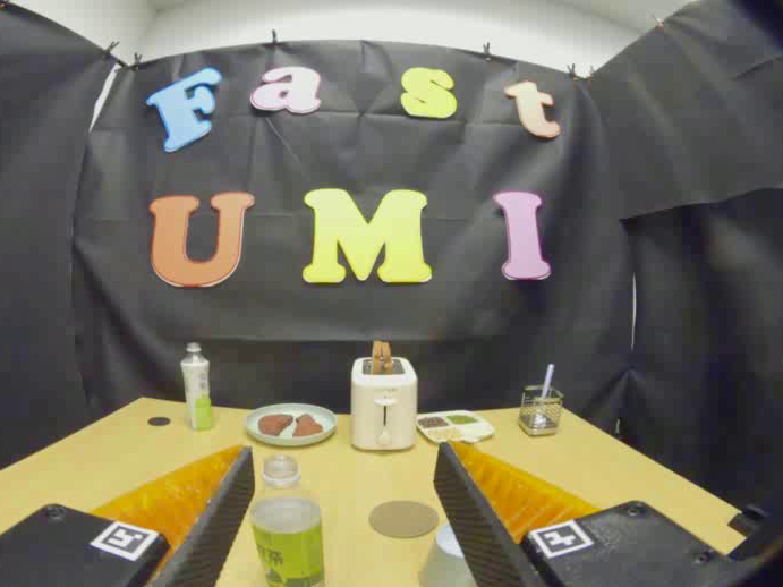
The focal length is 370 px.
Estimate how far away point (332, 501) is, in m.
0.444
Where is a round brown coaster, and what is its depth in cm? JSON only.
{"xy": [400, 518], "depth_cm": 39.6}
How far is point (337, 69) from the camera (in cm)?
100.5
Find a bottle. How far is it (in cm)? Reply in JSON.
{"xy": [284, 510], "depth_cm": 22.2}
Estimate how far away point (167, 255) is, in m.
0.925
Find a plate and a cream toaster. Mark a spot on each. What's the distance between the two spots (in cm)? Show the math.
Plate: pixel (295, 410), depth ≈ 82.1 cm
Cream toaster: pixel (385, 391), depth ≈ 62.4 cm
Offset across the image ≈ 21.9 cm
Depth offset = 82.1 - 62.4 = 19.7 cm
Distance = √(offset across the image² + depth offset²) = √(21.9² + 19.7²) = 29.5 cm
